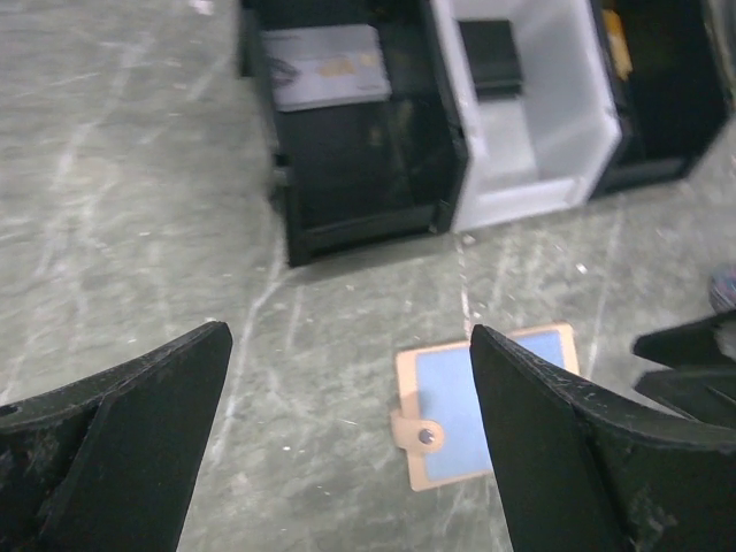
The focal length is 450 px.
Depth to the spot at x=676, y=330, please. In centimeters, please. 30.3 centimeters, roughly.
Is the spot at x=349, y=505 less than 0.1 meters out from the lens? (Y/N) N.
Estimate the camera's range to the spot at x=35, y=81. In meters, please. Roughly 0.283 meters from the viewpoint.
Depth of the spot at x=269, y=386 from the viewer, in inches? Approximately 12.3 inches.
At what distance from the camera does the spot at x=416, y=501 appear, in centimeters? 33.6 centimeters from the camera.
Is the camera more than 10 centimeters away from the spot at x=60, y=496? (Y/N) N.
